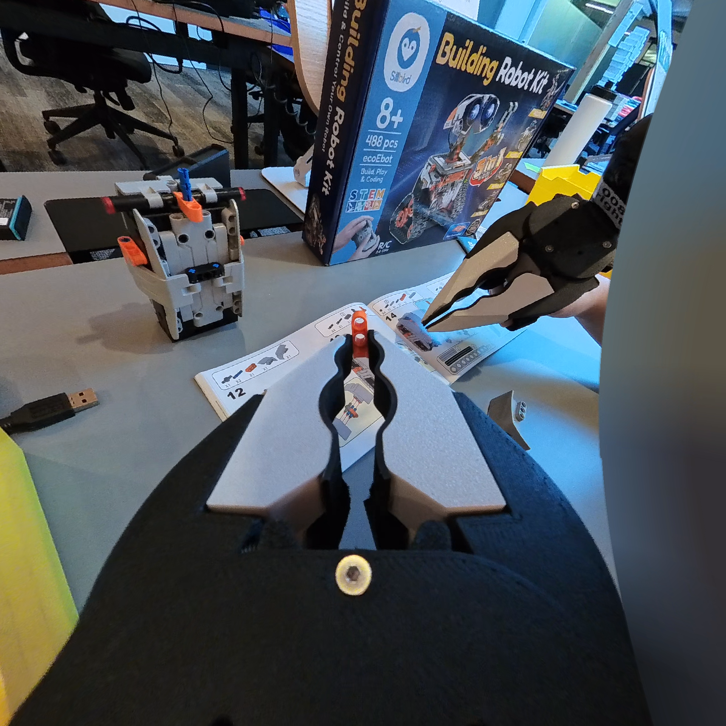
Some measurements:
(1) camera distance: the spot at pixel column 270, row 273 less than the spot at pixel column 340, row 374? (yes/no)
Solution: no
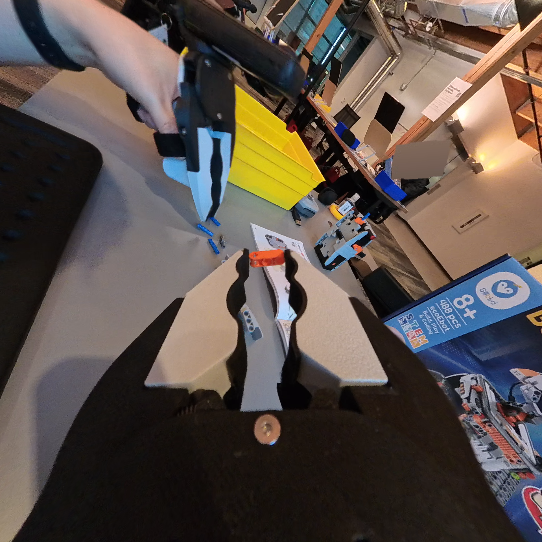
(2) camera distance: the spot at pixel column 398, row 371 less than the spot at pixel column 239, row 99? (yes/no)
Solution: yes
